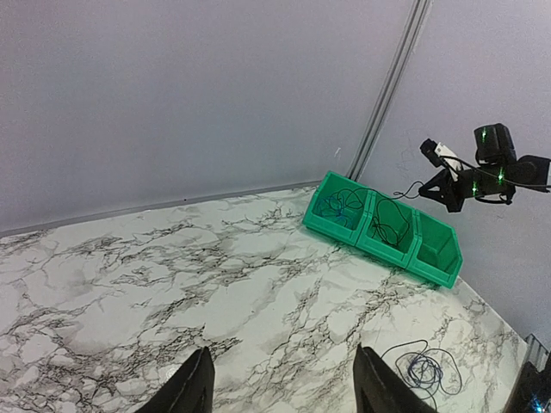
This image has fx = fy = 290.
ok so point 306,254 and point 326,184, which one is further away from the camera in this shot
Point 326,184
ok so point 158,212 and point 191,300, which one is further away from the camera in this shot
Point 158,212
What's the depth to point 239,162? Use cm.
~64.7 cm
For this image, determine the depth of point 431,225. Use cm.
~66.2 cm
What depth would a depth sensor at the camera report for point 213,144? Use cm.
~57.8 cm
